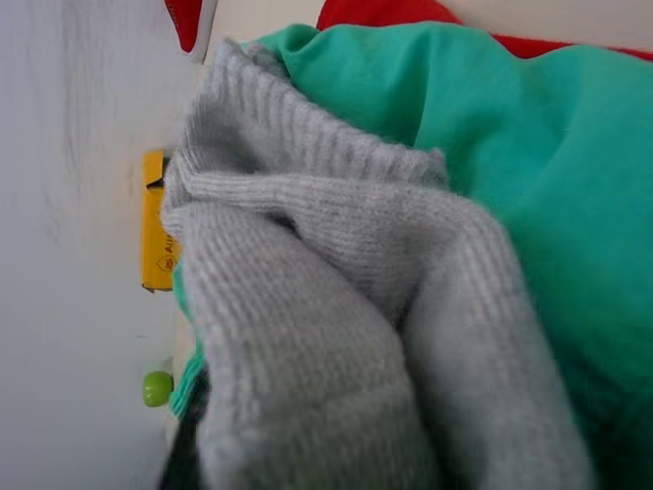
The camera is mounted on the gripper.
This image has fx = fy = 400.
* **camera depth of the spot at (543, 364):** 3.0 inches
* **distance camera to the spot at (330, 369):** 3.0 inches
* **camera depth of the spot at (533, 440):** 2.7 inches
